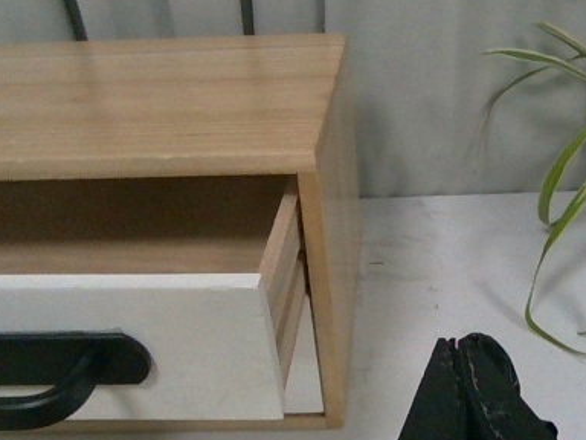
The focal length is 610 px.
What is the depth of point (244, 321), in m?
0.250
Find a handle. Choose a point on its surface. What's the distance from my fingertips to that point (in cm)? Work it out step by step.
Where the fingertips would meet: pixel (429, 350), depth ≈ 10.0 cm
Handle: pixel (74, 362), depth ≈ 25.0 cm
Forward = object depth - fingertip depth = 25.0 - 10.0 = 15.0 cm
Right of the fingertips ≈ -13.5 cm
Down from the fingertips ≈ 3.9 cm
Straight-line distance = √(forward² + right² + down²) = √(15.0² + (-13.5)² + 3.9²) = 20.6 cm
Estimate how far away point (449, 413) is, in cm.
8.0
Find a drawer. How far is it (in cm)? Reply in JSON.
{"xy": [162, 278], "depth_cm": 24.5}
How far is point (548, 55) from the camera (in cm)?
55.0
